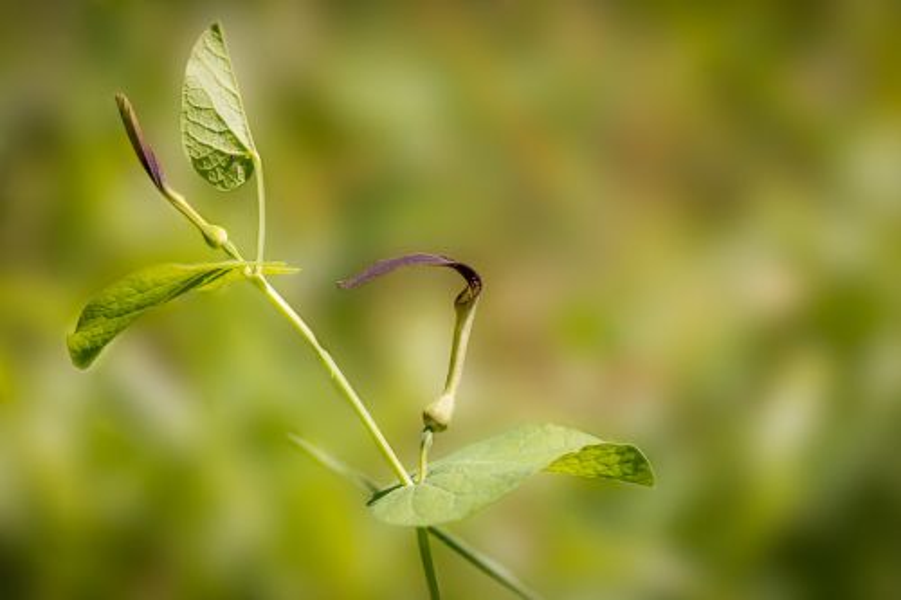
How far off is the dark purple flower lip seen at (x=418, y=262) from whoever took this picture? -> 29.0cm.
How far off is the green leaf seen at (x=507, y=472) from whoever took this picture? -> 28.6cm.
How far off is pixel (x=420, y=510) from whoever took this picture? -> 28.7cm.
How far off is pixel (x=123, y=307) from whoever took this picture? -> 29.9cm.
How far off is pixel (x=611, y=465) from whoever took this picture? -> 30.6cm.
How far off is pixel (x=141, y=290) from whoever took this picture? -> 29.8cm.
